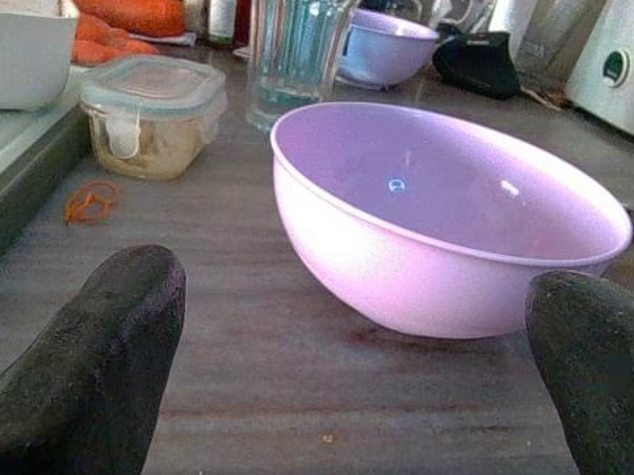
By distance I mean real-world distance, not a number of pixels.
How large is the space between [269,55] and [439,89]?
1.011 ft

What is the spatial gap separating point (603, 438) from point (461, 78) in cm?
61.6

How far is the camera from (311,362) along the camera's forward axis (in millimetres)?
192

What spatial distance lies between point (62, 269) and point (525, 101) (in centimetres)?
59.2

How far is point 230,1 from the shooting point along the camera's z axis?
557 millimetres

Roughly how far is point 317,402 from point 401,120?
0.502 ft

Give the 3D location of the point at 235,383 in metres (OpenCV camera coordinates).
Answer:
(-0.027, 0.049, 0.177)

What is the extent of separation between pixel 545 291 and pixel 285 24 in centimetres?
29.9

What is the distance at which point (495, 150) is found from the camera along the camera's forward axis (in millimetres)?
263

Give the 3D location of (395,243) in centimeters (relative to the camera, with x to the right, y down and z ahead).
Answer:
(2.4, 0.2, 16.4)

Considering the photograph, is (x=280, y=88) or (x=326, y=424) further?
(x=280, y=88)

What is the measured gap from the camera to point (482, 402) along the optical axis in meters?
0.191

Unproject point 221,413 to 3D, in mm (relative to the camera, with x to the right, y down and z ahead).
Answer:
(-30, 55, 165)

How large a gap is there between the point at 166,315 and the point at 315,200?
9.4 centimetres

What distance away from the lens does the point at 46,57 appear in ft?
0.883

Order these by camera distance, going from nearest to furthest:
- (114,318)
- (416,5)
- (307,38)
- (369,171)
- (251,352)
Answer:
(114,318), (251,352), (369,171), (307,38), (416,5)

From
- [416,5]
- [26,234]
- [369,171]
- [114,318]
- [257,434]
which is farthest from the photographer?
[416,5]

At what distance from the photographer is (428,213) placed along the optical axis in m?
0.260

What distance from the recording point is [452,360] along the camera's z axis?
208mm

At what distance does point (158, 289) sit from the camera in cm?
8.5

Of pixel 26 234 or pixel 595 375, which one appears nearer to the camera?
pixel 595 375

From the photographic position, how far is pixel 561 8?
67.1 centimetres

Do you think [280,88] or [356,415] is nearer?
[356,415]
